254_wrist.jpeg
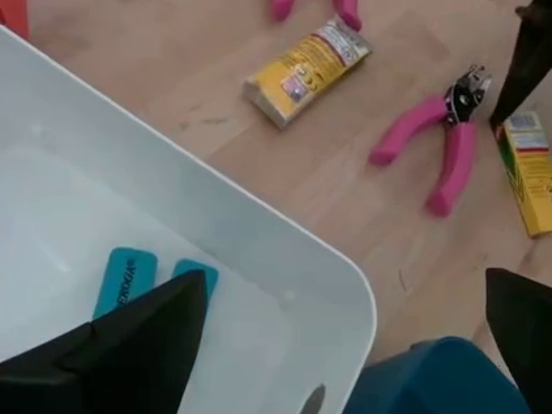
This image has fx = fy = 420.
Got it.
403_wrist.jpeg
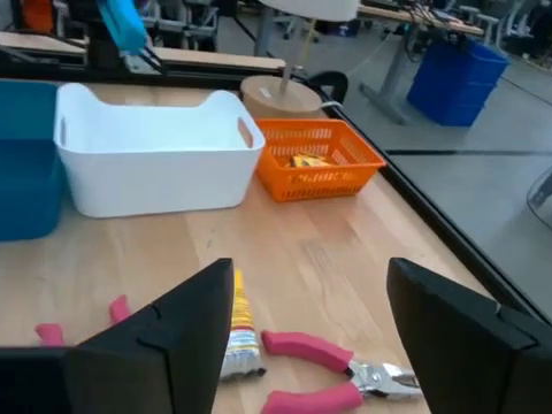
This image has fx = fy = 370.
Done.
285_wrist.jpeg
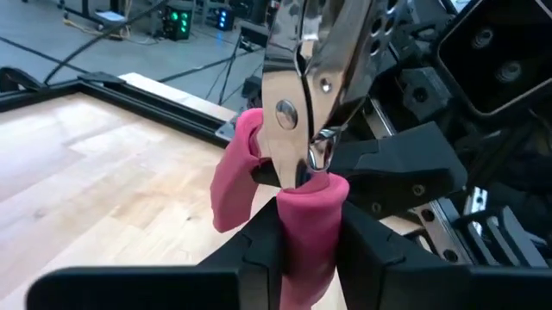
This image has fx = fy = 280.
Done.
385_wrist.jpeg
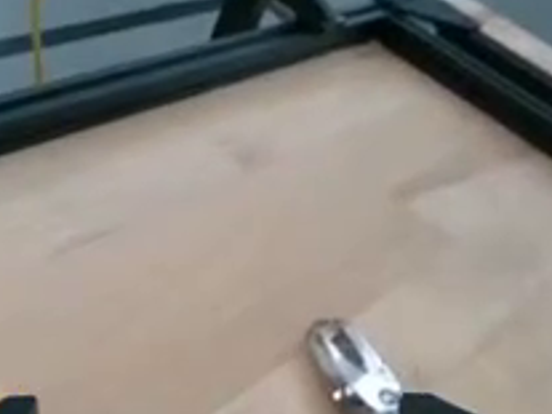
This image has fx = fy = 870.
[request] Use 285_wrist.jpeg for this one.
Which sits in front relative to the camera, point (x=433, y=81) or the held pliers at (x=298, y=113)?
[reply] held pliers at (x=298, y=113)
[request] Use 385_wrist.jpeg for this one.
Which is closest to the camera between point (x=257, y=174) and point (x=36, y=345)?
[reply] point (x=36, y=345)
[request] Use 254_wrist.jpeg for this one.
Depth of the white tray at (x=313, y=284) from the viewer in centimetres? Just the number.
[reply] 18.6
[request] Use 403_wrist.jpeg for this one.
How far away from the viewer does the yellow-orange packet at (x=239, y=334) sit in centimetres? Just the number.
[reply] 28.4
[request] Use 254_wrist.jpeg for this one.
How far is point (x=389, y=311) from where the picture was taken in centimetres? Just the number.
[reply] 24.2
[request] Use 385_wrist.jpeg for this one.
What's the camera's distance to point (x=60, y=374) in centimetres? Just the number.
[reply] 30.6
